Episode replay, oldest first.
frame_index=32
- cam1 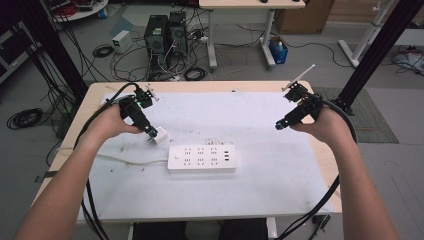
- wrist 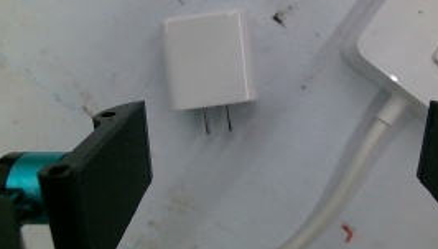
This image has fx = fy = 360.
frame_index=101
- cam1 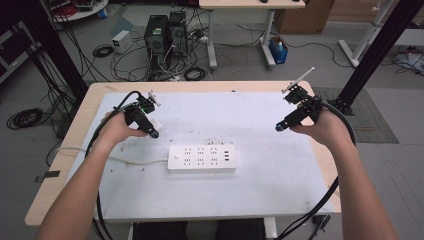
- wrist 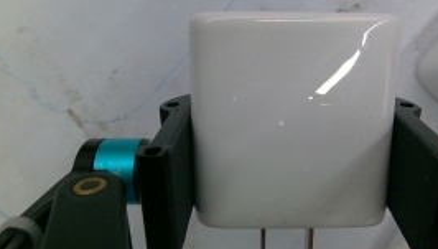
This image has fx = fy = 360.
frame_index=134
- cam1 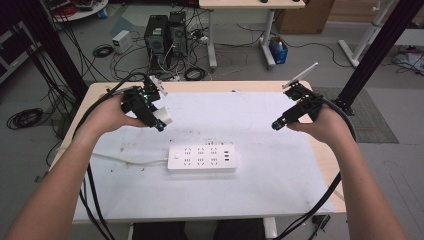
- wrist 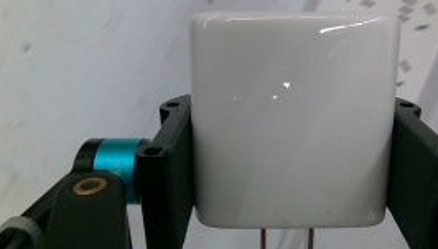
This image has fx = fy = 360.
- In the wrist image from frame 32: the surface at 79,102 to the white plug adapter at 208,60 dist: 8.5cm.
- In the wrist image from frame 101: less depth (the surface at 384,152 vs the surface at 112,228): The surface at 112,228.
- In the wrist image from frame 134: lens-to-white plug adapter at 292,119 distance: 8.5cm.
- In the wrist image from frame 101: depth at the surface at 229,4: 15.7cm.
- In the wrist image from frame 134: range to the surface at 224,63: 8.4cm.
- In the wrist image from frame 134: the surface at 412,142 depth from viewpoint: 7.8cm.
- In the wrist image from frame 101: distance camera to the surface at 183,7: 15.8cm.
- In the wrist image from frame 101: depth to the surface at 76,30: 16.2cm.
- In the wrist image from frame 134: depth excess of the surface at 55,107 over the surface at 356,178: 19.6cm.
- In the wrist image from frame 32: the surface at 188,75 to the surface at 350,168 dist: 10.7cm.
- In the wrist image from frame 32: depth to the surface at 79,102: 22.1cm.
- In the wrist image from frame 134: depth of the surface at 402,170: 8.3cm.
